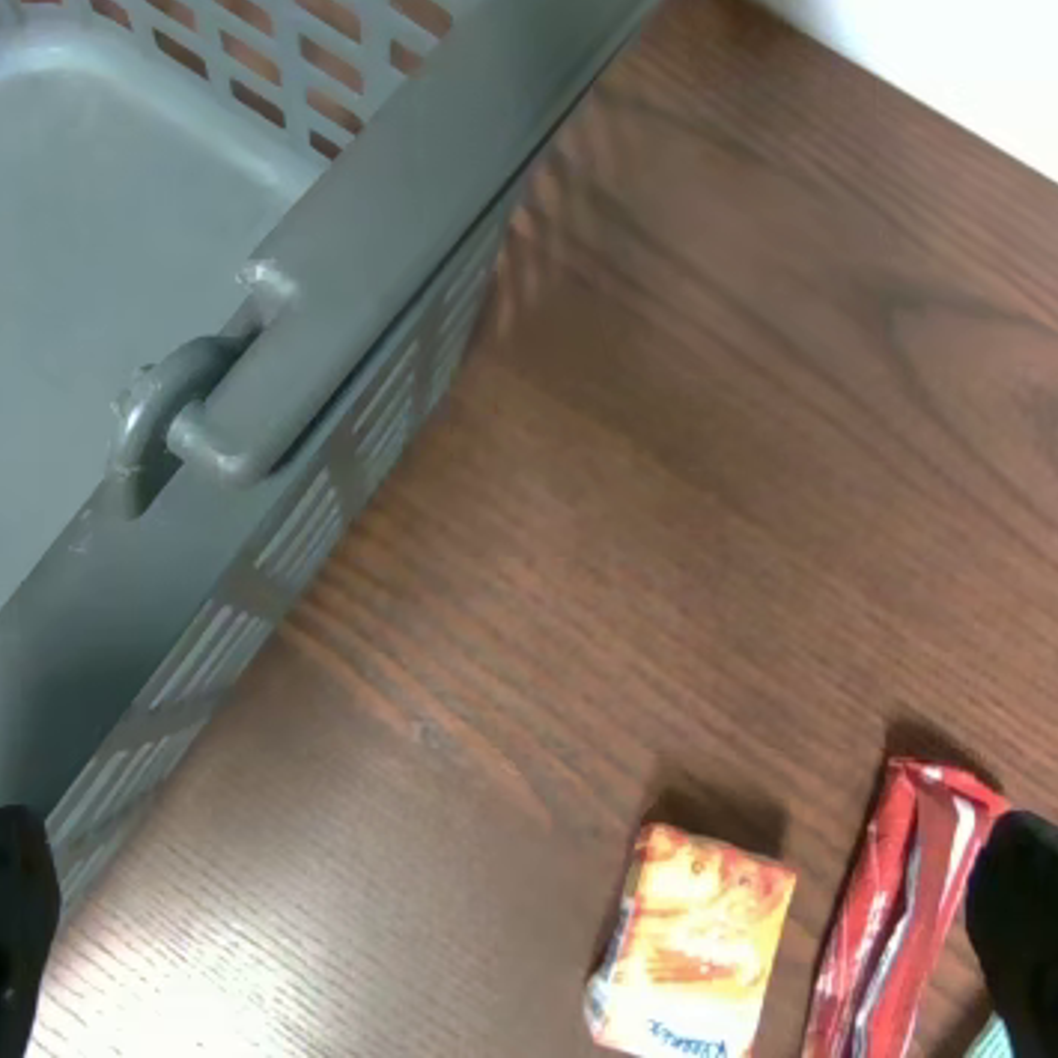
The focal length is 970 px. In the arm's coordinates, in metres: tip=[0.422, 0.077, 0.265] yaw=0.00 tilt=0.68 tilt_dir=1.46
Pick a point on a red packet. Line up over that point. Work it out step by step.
Red packet: pixel (937, 809)
Going straight down, the gripper lands at: (437, 774)
Offset right in the picture ≈ 0.180 m
Offset up in the picture ≈ -0.011 m
Picture right, in the arm's axes = (cos(yaw), sin(yaw)) = (cos(0.00), sin(0.00)) = (1.000, 0.000)
Picture up, in the arm's axes = (-sin(yaw), cos(yaw)) = (0.000, 1.000)
Move = offset right · picture right + offset up · picture up = 0.180 · (1.000, 0.000) + (-0.011) · (0.000, 1.000) = (0.180, -0.011) m
Target = tip + move = (0.422, 0.077) + (0.180, -0.011) = (0.602, 0.066) m
Length of the move = √(0.180² + (-0.011)²) = 0.180 m
Lined up already (within 0.02 m)? 0.180 ≥ 0.02, so no
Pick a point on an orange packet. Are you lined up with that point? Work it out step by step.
Orange packet: pixel (672, 1002)
Going straight down, the gripper lands at: (437, 774)
Offset right in the picture ≈ 0.079 m
Offset up in the picture ≈ -0.072 m
Picture right, in the arm's axes = (cos(yaw), sin(yaw)) = (cos(0.00), sin(0.00)) = (1.000, 0.000)
Picture up, in the arm's axes = (-sin(yaw), cos(yaw)) = (0.000, 1.000)
Move = offset right · picture right + offset up · picture up = 0.079 · (1.000, 0.000) + (-0.072) · (0.000, 1.000) = (0.079, -0.072) m
Target = tip + move = (0.422, 0.077) + (0.079, -0.072) = (0.501, 0.005) m
Length of the move = √(0.079² + (-0.072)²) = 0.107 m
Lined up (within 0.02 m)? 0.107 ≥ 0.02, so no
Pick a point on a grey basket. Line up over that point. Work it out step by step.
Grey basket: pixel (16, 254)
Going straight down, the gripper lands at: (437, 774)
Offset right in the picture ≈ -0.153 m
Offset up in the picture ≈ 0.179 m
Picture right, in the arm's axes = (cos(yaw), sin(yaw)) = (cos(0.00), sin(0.00)) = (1.000, 0.000)
Picture up, in the arm's axes = (-sin(yaw), cos(yaw)) = (0.000, 1.000)
Move = offset right · picture right + offset up · picture up = -0.153 · (1.000, 0.000) + 0.179 · (0.000, 1.000) = (-0.153, 0.179) m
Target = tip + move = (0.422, 0.077) + (-0.153, 0.179) = (0.269, 0.256) m
Length of the move = √((-0.153)² + 0.179²) = 0.235 m
Lined up already (within 0.02 m)? 0.235 ≥ 0.02, so no
